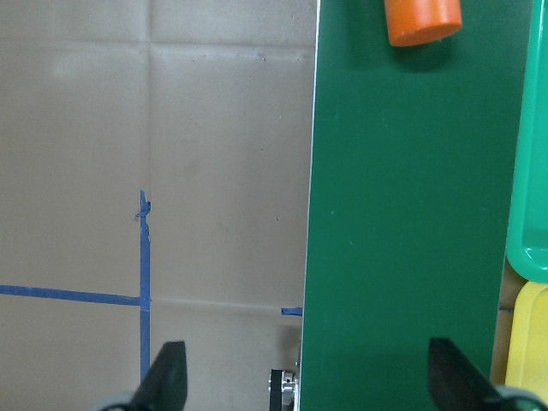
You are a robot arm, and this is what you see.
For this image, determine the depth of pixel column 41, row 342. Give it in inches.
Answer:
16.4
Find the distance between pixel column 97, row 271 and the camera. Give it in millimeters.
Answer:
401
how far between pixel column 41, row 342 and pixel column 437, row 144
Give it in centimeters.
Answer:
43.3
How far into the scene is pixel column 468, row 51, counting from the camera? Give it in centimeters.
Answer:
27.9
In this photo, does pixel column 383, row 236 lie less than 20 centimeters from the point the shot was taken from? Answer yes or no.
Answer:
no
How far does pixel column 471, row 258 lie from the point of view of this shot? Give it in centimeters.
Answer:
29.9
